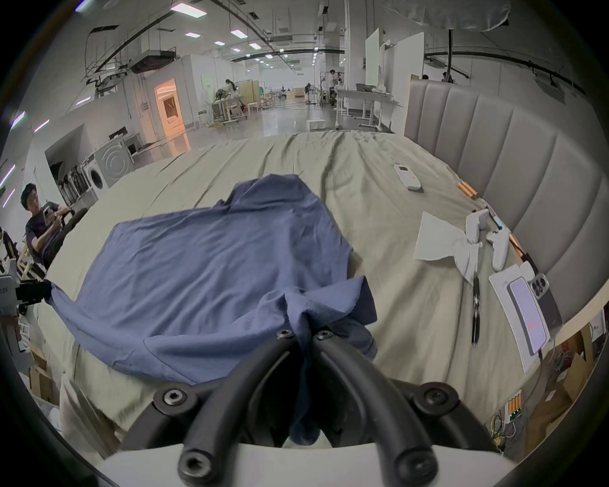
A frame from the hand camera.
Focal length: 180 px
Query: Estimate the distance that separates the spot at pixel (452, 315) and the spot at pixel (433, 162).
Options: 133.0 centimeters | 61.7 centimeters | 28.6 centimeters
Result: 61.7 centimeters
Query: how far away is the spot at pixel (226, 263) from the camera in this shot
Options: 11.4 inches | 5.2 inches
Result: 11.4 inches
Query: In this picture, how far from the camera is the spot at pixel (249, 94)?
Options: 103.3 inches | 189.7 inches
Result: 189.7 inches
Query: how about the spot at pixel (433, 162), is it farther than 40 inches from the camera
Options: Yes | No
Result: No
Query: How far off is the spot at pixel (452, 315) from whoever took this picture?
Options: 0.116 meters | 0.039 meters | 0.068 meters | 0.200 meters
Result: 0.200 meters
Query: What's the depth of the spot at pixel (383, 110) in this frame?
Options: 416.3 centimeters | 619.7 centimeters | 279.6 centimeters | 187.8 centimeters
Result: 279.6 centimeters
